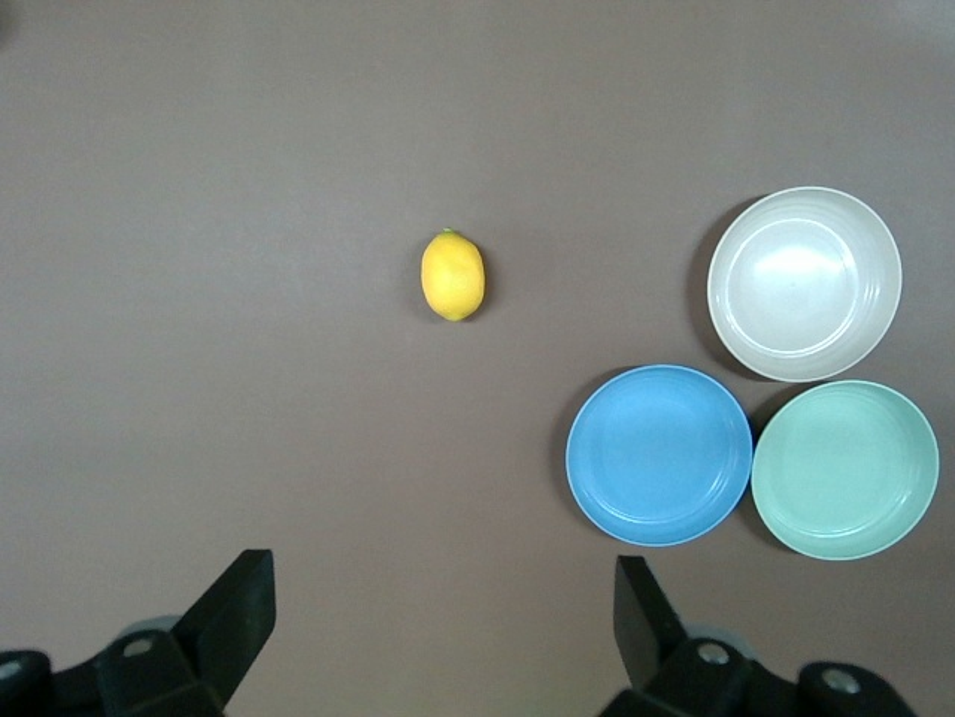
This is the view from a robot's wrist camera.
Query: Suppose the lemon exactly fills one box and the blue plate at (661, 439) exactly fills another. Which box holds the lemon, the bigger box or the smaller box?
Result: The smaller box
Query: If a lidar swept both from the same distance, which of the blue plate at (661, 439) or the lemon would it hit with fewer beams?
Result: The lemon
